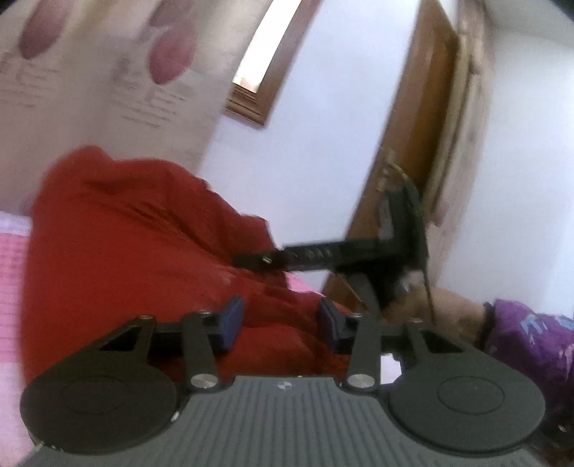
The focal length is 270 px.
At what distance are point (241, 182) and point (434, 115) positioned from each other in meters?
1.116

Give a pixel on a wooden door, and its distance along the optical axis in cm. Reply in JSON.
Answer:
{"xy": [405, 151], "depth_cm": 104.6}

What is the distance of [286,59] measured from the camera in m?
0.573

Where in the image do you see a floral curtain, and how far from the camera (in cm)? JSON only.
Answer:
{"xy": [90, 72], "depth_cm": 31.2}

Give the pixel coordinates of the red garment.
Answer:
(136, 252)

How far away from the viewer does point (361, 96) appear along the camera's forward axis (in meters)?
0.781

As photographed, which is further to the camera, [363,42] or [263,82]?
[363,42]

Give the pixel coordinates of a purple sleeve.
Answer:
(531, 341)

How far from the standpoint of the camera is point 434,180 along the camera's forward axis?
1.153m

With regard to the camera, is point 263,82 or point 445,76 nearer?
point 263,82

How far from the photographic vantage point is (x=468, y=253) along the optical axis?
1.284 meters

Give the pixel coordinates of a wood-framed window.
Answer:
(266,68)

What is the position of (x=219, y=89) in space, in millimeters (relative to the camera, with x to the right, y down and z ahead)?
(-140, -330, 502)

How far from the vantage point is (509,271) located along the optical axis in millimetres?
1109

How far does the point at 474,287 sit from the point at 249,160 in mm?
1402

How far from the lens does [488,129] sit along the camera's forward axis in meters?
1.212

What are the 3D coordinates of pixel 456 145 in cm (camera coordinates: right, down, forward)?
(87.7, -48.6, 108.9)

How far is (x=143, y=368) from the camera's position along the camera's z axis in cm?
6.1

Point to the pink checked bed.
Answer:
(11, 259)

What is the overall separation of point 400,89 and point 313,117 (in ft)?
1.641

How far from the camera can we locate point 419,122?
104.8 centimetres

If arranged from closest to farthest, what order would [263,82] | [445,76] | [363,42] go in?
[263,82]
[363,42]
[445,76]

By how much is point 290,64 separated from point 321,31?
176 millimetres
